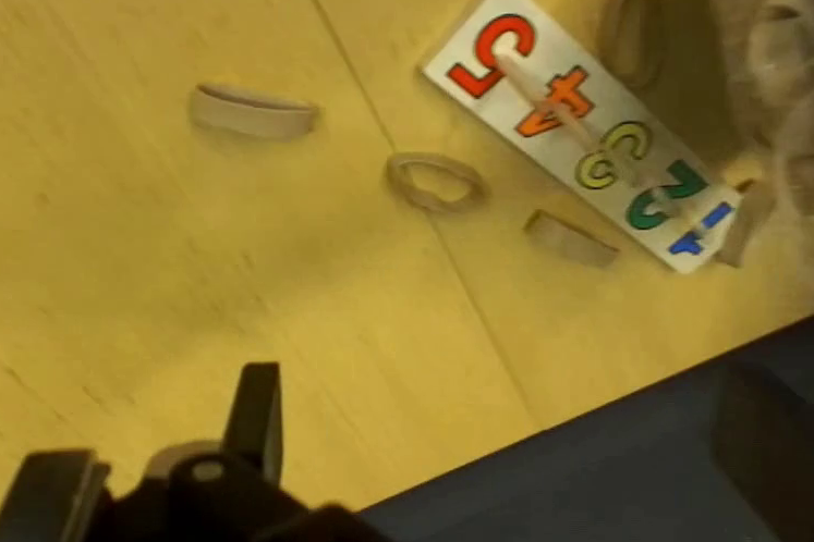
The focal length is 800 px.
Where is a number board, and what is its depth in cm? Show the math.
Location: (508, 26)
Edge pixels: (556, 176), (628, 92)
Size in pixels = √((628 − 556)² + (176 − 92)²) = 111 px
Actual size ≈ 5.3 cm
Distance from the camera = focal length × actual size / size in pixels = 800 × 5.3 / 111 = 38.2 cm
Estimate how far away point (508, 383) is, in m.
0.512
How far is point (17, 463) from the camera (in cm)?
48.6
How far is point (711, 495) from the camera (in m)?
0.561
